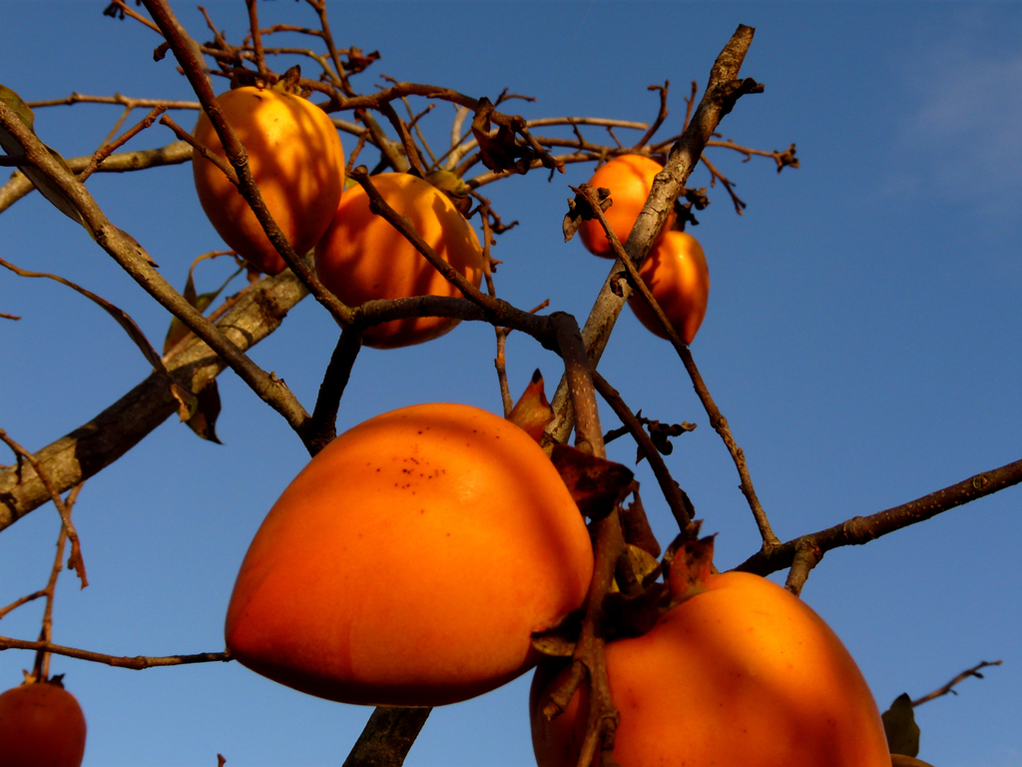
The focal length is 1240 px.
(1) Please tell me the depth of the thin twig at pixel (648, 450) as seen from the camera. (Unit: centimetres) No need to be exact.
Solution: About 33 centimetres.
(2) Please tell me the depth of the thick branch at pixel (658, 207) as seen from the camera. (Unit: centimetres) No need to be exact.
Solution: About 48 centimetres.
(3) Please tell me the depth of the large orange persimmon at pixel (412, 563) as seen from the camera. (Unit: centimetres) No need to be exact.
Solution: About 26 centimetres.
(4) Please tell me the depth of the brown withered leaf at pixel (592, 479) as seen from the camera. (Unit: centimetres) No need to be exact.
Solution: About 29 centimetres.
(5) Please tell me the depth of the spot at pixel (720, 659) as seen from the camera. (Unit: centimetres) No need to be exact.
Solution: About 28 centimetres.
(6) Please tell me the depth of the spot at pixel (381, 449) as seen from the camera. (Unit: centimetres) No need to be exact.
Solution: About 28 centimetres.
